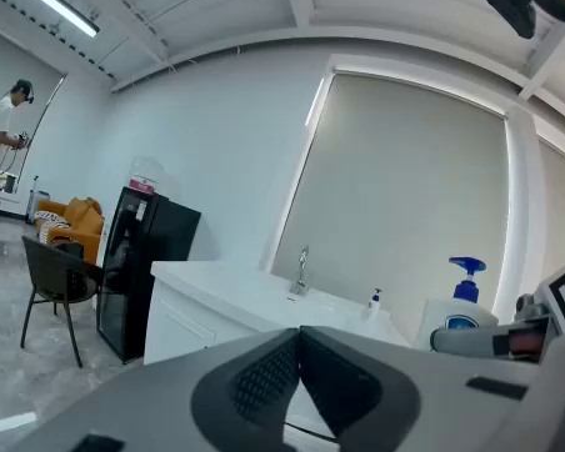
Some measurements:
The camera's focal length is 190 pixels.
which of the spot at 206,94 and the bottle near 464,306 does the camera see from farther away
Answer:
Looks like the spot at 206,94.
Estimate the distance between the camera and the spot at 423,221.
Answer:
About 1020 mm from the camera.
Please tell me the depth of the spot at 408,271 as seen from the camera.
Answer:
The camera is 996 mm from the spot at 408,271.
